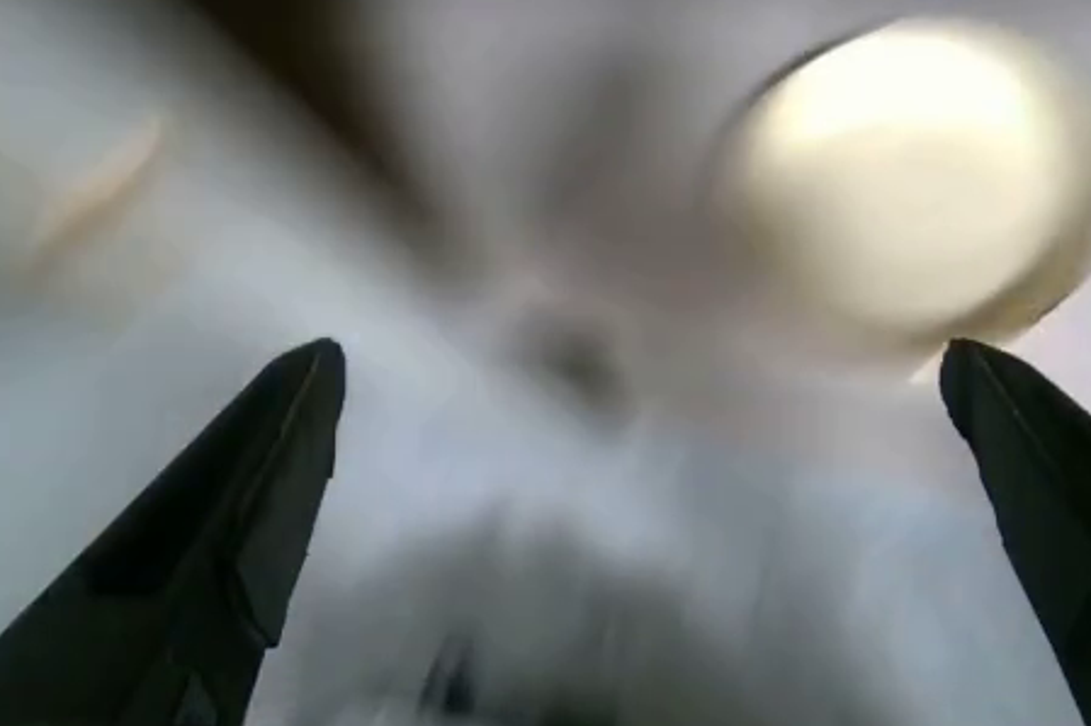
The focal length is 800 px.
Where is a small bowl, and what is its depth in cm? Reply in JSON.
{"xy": [922, 176], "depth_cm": 34.7}
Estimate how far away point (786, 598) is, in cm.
69.4
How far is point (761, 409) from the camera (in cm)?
34.1
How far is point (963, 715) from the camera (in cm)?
63.3
